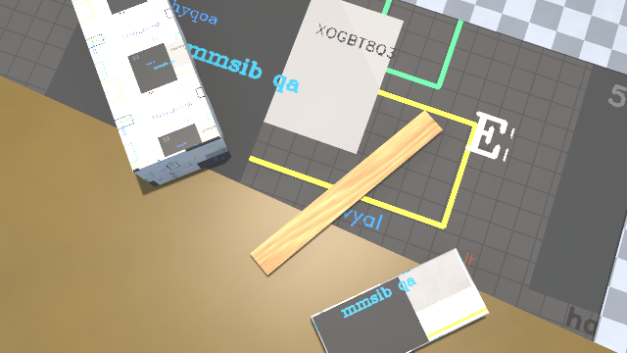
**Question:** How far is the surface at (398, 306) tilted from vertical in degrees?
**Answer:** 90°

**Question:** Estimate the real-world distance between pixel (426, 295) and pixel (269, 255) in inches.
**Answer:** 3.9 inches

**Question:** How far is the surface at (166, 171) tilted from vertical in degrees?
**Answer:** 0°

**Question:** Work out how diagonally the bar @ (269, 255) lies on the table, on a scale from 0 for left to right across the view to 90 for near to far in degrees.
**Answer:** 40°

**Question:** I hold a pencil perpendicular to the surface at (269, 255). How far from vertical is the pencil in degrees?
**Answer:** 0°

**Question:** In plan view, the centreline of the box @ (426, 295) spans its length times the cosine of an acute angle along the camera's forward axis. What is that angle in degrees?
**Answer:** 66°

